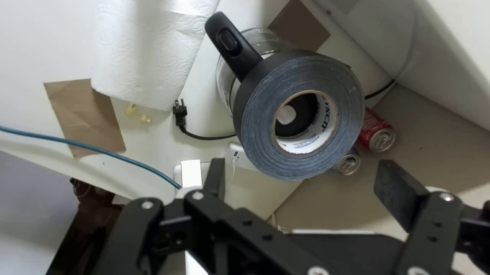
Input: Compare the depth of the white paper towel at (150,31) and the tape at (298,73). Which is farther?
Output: the white paper towel
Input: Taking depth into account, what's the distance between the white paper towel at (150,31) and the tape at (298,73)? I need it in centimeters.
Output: about 31.4 cm
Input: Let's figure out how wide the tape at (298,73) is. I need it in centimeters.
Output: about 14.8 cm
